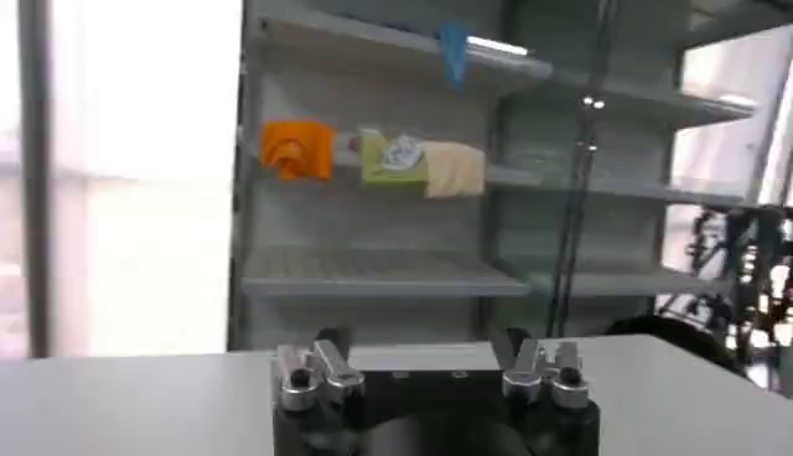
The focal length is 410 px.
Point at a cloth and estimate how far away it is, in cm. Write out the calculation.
Location: (295, 149)
Edge pixels: (260, 148), (331, 150)
Apparent size = √((331 − 260)² + (150 − 148)²) = 71 px
Physical size ≈ 17.8 cm
Distance = focal length × physical size / apparent size = 410 × 17.8 / 71 = 102.8 cm
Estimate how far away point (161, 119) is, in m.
1.477
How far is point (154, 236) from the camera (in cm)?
153.5
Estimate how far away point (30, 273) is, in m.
1.452
